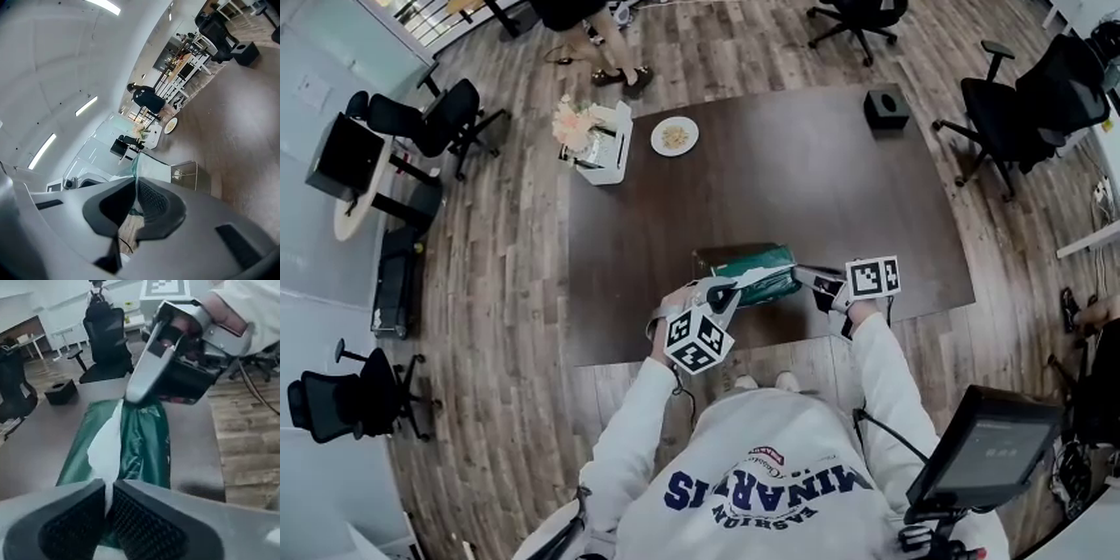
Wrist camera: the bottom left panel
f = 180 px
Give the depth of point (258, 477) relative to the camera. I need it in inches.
43

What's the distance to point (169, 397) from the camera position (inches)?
9

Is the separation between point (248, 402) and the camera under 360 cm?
yes

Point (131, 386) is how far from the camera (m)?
0.20

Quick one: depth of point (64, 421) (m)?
0.66

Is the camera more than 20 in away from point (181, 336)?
no

